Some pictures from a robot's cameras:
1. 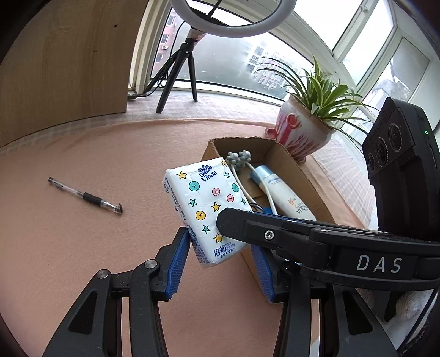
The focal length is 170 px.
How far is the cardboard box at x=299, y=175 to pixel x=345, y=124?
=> Going straight from the cardboard box at x=299, y=175 to pixel x=345, y=124 covers 1533 millimetres.
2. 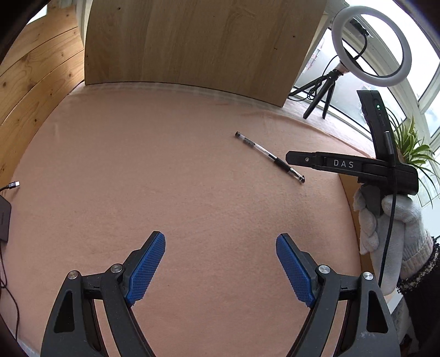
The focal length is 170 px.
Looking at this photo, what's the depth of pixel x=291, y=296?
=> Pixel x=291, y=296 lies at roughly 171 millimetres from the camera.
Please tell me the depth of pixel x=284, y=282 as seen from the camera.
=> From the lens, pixel x=284, y=282 is about 179 millimetres away.
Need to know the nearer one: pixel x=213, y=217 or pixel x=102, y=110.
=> For pixel x=213, y=217 versus pixel x=102, y=110, closer to the camera is pixel x=213, y=217.
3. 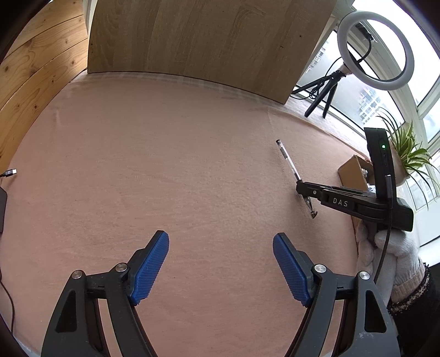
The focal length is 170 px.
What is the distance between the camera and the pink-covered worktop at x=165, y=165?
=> Measured from the camera, the pink-covered worktop at x=165, y=165 is 206 millimetres away.
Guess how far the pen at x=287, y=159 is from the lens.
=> The pen at x=287, y=159 sits 276 millimetres from the camera.
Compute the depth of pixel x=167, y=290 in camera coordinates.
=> Pixel x=167, y=290 is at a depth of 140 millimetres.
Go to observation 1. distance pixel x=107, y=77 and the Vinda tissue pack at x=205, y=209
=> The real-world distance between pixel x=107, y=77 and the Vinda tissue pack at x=205, y=209 is approximately 346 millimetres.
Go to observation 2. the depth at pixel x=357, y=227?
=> Looking through the camera, pixel x=357, y=227 is about 256 millimetres away.
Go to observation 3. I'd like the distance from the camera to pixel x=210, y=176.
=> Pixel x=210, y=176 appears at a camera distance of 219 millimetres.
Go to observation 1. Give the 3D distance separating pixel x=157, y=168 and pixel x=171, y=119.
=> A straight line from pixel x=157, y=168 to pixel x=171, y=119 would be 144 millimetres long.
